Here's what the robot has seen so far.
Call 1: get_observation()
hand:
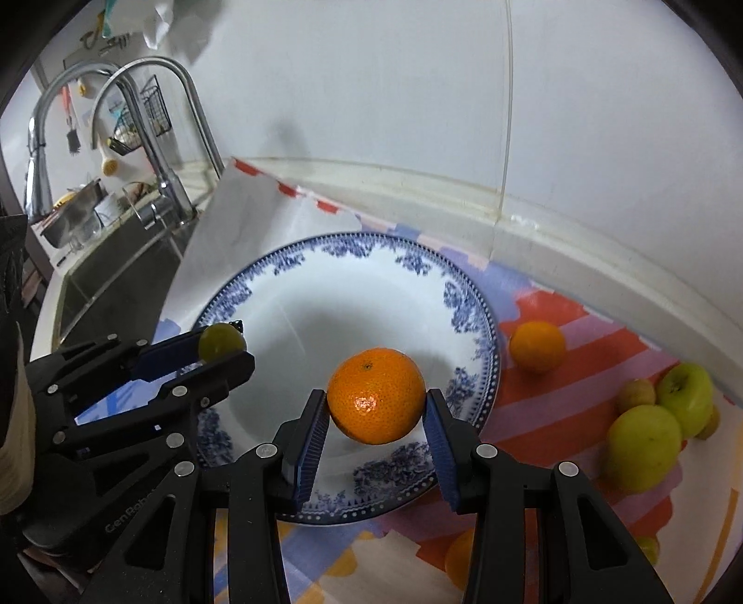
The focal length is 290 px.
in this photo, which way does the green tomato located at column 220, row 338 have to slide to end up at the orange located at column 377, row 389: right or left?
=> right
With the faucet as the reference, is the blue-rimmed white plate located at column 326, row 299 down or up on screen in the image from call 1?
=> down
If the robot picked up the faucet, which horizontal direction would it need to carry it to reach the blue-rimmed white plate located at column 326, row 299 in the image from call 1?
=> right
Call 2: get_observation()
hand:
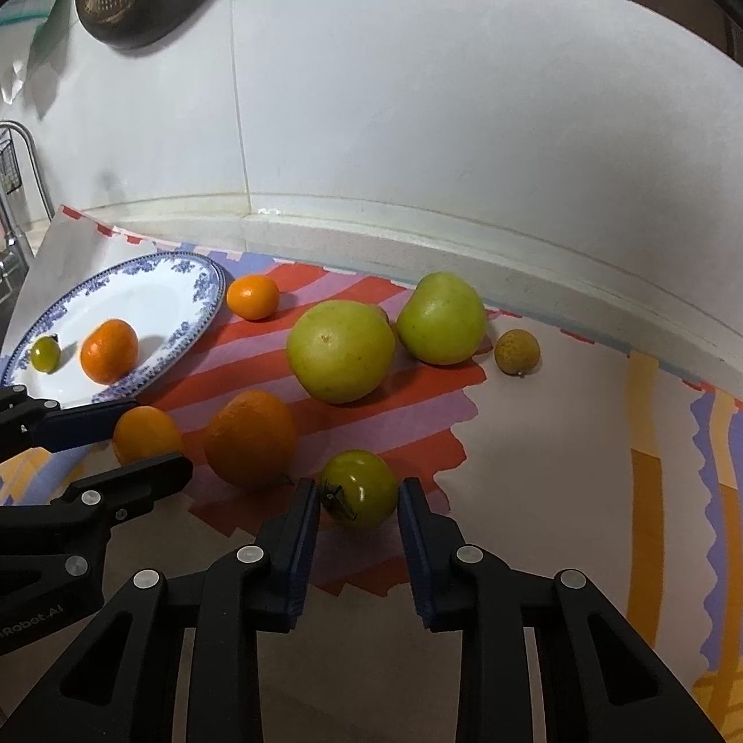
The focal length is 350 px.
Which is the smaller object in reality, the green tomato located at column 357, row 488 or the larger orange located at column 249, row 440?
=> the green tomato
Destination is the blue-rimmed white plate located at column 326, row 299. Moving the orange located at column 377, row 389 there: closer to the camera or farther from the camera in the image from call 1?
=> farther
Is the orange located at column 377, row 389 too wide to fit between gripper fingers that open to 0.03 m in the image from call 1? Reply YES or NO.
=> YES
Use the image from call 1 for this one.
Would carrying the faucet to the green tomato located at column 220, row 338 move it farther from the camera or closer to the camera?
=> closer
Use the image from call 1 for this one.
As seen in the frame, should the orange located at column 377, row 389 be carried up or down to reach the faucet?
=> up
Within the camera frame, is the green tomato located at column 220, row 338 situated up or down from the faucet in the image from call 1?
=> down
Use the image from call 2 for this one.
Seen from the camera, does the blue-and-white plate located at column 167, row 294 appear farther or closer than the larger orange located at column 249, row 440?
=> farther
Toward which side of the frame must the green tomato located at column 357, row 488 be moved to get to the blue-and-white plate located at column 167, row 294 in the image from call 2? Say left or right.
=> left
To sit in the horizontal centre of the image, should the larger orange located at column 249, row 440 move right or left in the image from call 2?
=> right
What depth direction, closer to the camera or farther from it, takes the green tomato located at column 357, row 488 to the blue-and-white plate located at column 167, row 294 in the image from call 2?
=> farther
